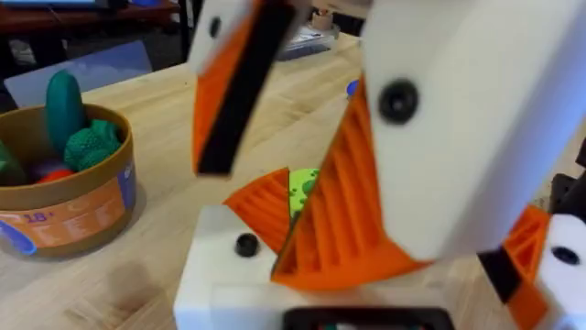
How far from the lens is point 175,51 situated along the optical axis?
3018 millimetres

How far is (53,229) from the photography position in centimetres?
28.6

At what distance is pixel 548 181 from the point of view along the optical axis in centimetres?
51.1

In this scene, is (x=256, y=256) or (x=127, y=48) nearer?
(x=256, y=256)

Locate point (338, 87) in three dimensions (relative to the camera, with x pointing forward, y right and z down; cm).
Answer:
(70.4, 10.1, -17.1)

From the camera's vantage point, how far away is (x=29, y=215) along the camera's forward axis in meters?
0.27

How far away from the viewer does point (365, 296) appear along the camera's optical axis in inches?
3.43

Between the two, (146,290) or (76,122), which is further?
(76,122)

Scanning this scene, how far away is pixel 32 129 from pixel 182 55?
9.154 feet

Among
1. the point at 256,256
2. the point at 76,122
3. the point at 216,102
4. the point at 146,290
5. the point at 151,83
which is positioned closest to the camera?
the point at 256,256

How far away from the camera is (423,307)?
0.08 metres

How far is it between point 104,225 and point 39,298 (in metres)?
0.08

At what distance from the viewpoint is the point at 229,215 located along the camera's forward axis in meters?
0.12

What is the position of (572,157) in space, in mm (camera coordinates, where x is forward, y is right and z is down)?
(579, 491, -19)

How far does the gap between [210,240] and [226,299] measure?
0.078 feet

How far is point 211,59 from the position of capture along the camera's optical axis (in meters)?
0.19

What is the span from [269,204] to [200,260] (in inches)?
1.37

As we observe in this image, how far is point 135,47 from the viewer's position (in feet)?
5.15

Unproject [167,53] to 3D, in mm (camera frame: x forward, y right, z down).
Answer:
(2958, -1095, -1017)

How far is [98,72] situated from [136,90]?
3.464 ft

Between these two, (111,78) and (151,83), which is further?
(111,78)

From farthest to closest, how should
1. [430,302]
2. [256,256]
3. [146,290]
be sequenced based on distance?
[146,290]
[256,256]
[430,302]
